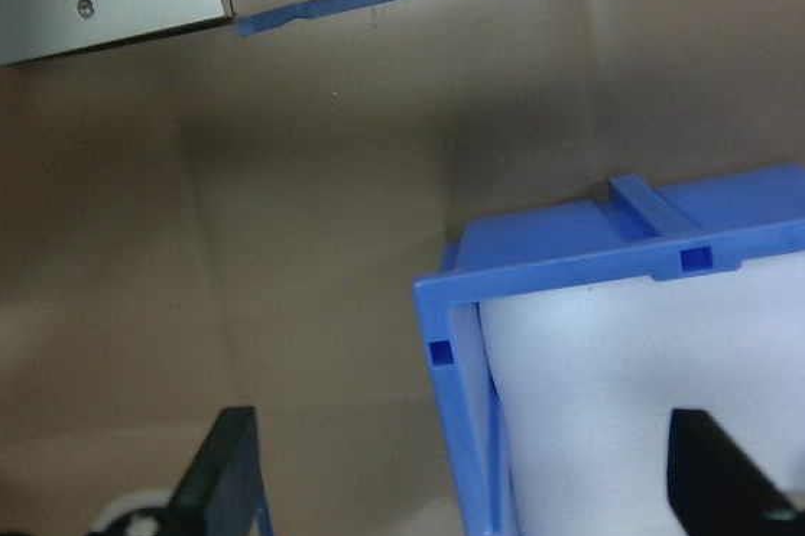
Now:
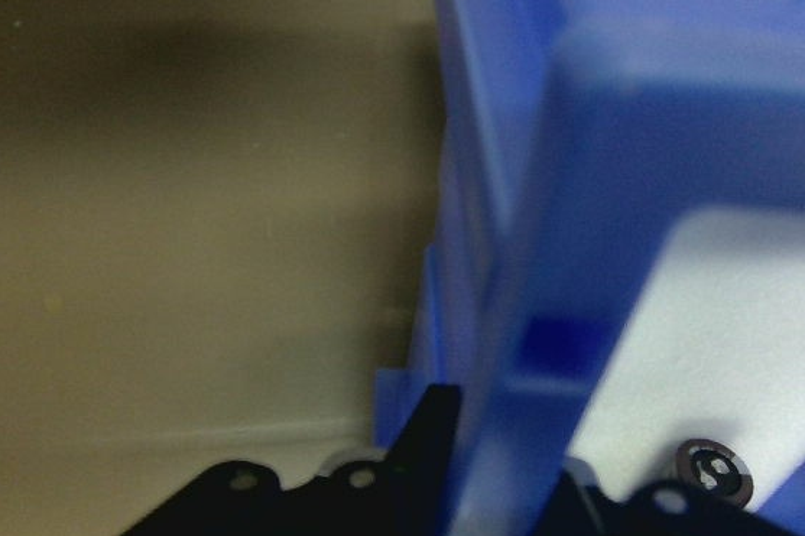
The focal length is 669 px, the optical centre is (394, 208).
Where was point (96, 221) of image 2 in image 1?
[390, 228]
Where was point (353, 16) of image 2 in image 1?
[568, 55]
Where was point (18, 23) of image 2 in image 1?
[335, 95]
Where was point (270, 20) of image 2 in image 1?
[506, 67]
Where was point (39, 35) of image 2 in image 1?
[349, 101]
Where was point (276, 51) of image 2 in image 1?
[512, 89]
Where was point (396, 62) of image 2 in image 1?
[605, 85]
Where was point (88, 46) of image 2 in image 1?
[381, 104]
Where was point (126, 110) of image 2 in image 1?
[408, 146]
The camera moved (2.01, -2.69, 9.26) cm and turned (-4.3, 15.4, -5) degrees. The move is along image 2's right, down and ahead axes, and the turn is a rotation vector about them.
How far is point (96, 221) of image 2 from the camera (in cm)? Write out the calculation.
Match in image 1: (390, 228)
Lens distortion: small
With the camera's turn undone = (390, 228) rotated by (4.3, -15.4, 5) degrees = (206, 169)
Disparity in x = 206 − 96 = 110 px
Pixels from centre = 206 − 394 = -188 px
Depth = (focal length × move right − pixels from centre × move ahead) ÷ disparity = (669 × 2.01 − (-188) × 9.26) ÷ 110 = (1344.69 − (-1740.88)) ÷ 110 = 3085.57 ÷ 110 = 28.1 cm
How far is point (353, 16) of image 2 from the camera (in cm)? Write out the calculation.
Match in image 1: (568, 55)
Lens distortion: small
With the camera's turn undone = (568, 55) rotated by (4.3, -15.4, 5) degrees = (401, 15)
Disparity in x = 401 − 353 = 48 px
Pixels from centre = 401 − 394 = 7 px
Depth = (focal length × move right − pixels from centre × move ahead) ÷ disparity = (669 × 2.01 − 7 × 9.26) ÷ 48 = (1344.69 − 64.82) ÷ 48 = 1279.87 ÷ 48 = 26.7 cm
